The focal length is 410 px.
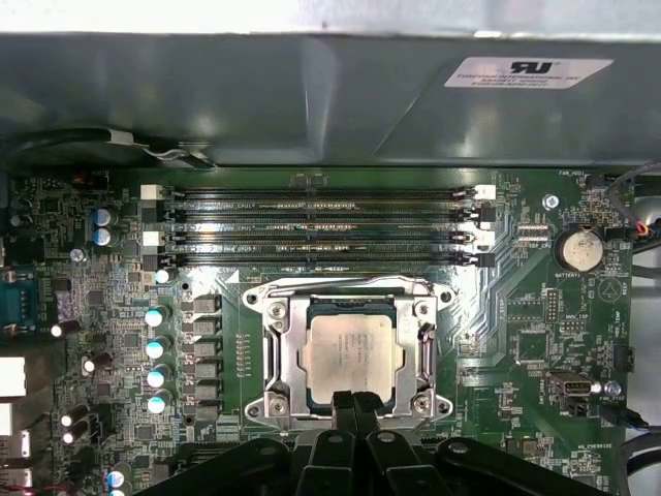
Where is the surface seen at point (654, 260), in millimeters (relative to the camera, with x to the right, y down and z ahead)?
(178, 5, 221)

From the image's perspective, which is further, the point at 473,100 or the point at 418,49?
the point at 473,100

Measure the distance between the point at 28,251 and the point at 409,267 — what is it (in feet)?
0.575

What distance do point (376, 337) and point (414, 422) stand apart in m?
0.048

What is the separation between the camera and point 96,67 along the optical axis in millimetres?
94

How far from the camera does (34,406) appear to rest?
0.597 feet

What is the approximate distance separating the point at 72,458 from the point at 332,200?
0.175 meters

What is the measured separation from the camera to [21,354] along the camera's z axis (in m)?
0.168

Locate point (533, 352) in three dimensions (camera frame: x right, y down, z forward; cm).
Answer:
(10.3, 5.0, 20.5)

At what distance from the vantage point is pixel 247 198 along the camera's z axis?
7.62 inches

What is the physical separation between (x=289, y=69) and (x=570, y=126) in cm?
9.6

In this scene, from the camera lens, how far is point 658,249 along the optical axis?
22.1cm

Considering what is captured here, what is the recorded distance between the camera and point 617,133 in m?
0.141

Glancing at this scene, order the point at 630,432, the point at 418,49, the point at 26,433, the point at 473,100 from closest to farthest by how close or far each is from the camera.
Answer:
the point at 418,49 → the point at 473,100 → the point at 26,433 → the point at 630,432

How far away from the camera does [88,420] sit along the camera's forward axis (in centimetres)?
18.7

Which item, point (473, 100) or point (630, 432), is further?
point (630, 432)

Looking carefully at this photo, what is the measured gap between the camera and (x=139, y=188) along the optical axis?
19.4cm

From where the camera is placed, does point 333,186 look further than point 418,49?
Yes

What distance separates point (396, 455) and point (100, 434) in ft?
0.501

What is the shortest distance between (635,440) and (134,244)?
0.830ft

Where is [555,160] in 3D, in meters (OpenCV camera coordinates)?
(0.106, -0.043, 0.190)

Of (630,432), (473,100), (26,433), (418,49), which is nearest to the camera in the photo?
(418,49)

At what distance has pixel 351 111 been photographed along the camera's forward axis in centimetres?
11.7
